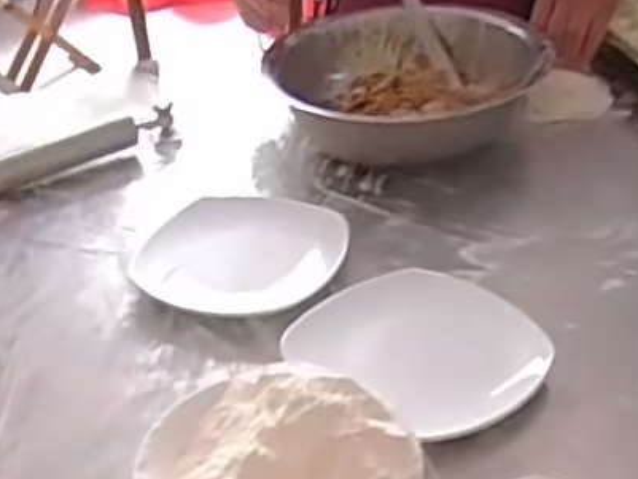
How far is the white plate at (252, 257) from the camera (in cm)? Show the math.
Endpoints: (129, 260), (345, 260)
Physical span: about 19.2 cm
Span in pixels = 345 - 129 = 216 px
Focal length: about 950 px
Distance from the camera = focal length * physical span / span in pixels = 950 * 19.2 / 216 = 84.4 cm
